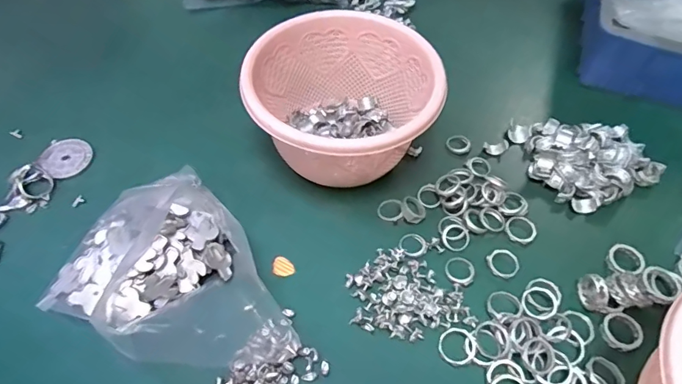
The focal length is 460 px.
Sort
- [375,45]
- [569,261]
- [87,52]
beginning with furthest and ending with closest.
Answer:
[87,52], [375,45], [569,261]

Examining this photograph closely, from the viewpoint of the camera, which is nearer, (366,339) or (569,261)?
(366,339)

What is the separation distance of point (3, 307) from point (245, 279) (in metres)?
0.17

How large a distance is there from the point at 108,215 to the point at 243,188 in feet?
0.35

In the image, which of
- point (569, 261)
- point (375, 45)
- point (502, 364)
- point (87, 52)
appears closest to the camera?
point (502, 364)

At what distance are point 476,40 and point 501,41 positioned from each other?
0.094 feet

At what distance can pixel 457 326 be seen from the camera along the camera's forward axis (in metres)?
0.32

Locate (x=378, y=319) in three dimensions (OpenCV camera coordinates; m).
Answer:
(0.026, 0.089, 0.320)

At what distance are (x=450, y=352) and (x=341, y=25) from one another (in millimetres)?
273

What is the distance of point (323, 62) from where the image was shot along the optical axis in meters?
0.42

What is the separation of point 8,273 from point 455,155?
1.222 feet

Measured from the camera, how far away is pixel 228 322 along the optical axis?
0.32m

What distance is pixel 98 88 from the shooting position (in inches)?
19.63

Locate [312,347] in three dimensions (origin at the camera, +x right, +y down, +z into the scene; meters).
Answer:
(-0.019, 0.105, 0.311)

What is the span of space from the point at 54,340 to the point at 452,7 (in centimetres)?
51.4

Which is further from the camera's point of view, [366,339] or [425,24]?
[425,24]

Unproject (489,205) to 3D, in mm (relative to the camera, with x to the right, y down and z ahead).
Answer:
(121, 11, 372)

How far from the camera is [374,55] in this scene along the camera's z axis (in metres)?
0.41

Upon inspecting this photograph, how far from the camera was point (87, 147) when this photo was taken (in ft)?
1.35

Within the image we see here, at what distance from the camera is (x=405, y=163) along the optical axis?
1.341 ft

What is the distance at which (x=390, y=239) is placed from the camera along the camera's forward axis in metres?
0.36

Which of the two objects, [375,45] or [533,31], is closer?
[375,45]

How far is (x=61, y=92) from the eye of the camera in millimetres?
488
